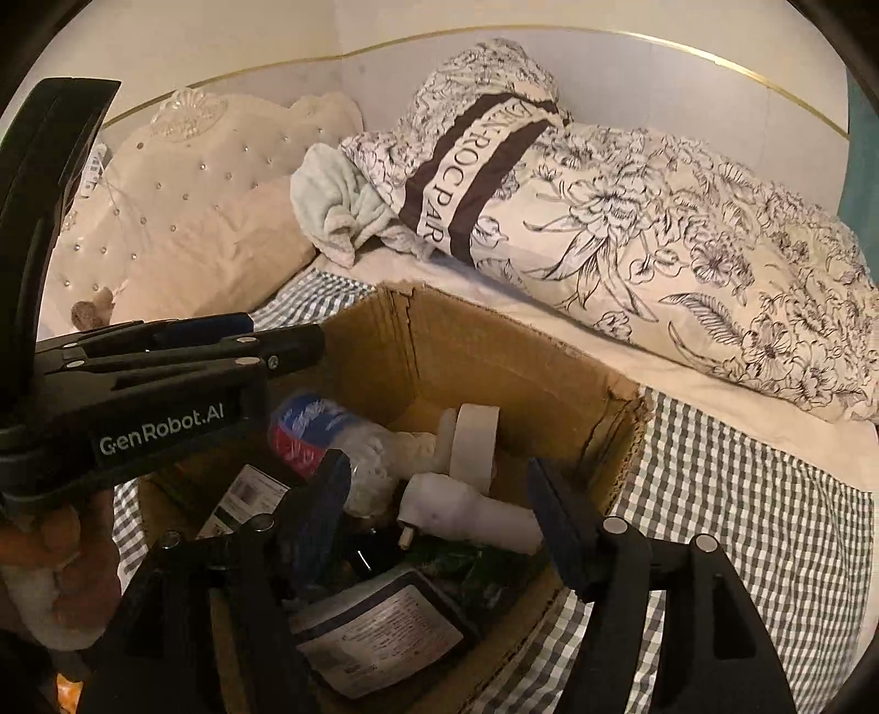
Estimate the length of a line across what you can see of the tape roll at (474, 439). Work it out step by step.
True size ≈ 3.2 cm
Opposite edges: (452, 445), (494, 451)
Apparent size = √((494 - 452)² + (451 - 445)²) = 42 px
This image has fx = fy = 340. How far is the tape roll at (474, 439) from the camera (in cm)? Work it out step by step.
Depth = focal length · true size / apparent size = 340 · 3.2 / 42 = 25.9 cm
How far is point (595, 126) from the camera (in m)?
0.585
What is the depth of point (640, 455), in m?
0.302
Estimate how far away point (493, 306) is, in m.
0.505
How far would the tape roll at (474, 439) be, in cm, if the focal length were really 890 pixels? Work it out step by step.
Depth = focal length · true size / apparent size = 890 · 3.2 / 42 = 67.8 cm
